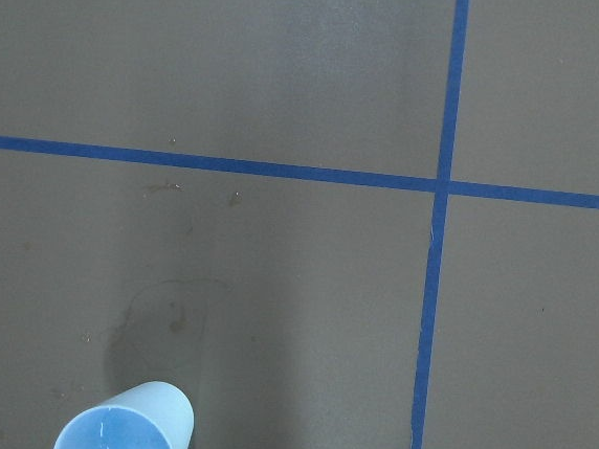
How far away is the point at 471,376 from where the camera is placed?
0.360 metres

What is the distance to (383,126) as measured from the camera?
0.363 meters

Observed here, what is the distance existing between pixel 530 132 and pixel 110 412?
367 millimetres

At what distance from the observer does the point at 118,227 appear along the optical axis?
0.369m

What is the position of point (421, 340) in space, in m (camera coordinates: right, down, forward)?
(0.091, 0.087, 0.361)

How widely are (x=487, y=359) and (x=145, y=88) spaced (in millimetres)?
329

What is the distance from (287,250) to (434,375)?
5.63 inches

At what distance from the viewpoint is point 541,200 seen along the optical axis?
0.359 m

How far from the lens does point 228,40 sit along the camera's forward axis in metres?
0.367

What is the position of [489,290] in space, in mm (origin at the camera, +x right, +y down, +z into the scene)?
(141, 49, 360)

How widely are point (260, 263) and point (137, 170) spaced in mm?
118

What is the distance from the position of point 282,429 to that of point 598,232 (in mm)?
276

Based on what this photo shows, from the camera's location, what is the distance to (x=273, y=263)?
14.37 inches

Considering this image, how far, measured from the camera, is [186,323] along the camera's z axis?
14.45 inches

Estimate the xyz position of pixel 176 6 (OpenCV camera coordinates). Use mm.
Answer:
(-94, -167, 369)

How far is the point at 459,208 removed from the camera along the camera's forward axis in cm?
36.1

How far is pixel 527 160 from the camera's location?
35.9cm

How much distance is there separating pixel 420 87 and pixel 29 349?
36.0 centimetres
